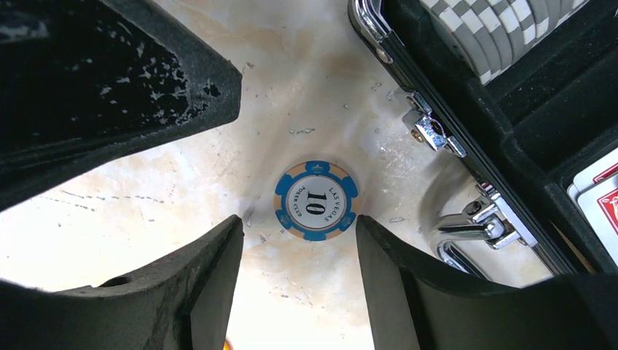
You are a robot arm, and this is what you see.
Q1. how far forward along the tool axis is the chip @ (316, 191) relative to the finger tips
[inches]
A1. 0.4 in

